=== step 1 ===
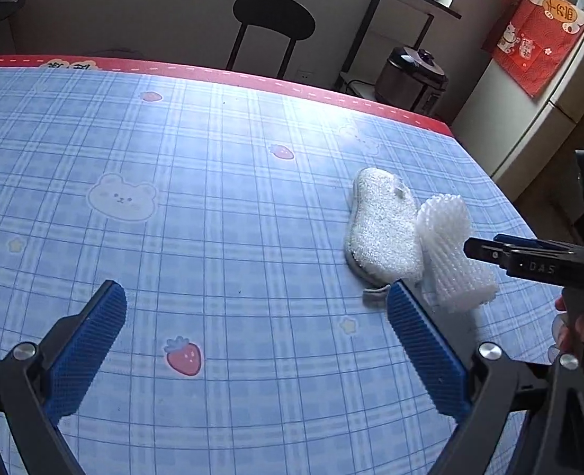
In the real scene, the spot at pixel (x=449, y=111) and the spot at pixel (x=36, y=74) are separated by 208.2 cm, point to point.
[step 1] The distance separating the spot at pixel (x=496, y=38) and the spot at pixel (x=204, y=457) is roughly 201.0 cm.
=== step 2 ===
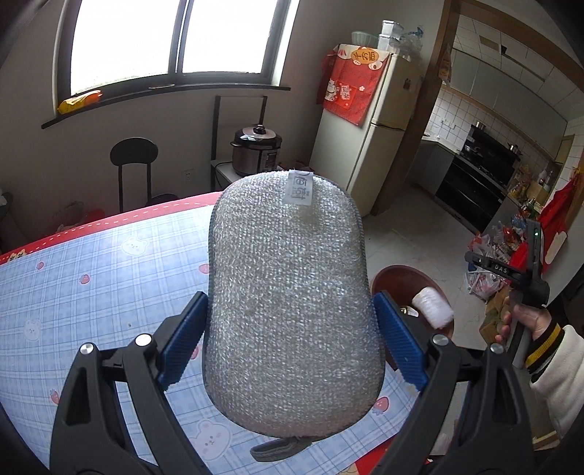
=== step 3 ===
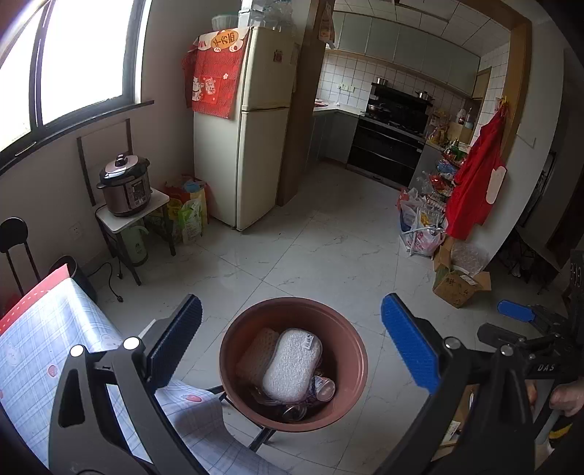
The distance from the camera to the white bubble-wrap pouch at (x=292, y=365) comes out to 36.6 cm.
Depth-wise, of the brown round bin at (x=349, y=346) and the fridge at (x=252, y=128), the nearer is the brown round bin.
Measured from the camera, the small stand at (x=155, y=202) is 104.5 cm away.
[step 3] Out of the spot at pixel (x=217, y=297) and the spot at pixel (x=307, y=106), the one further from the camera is the spot at pixel (x=307, y=106).
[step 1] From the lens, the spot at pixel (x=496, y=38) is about 127.0 cm away.
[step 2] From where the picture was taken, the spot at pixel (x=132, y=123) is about 85.8 cm away.
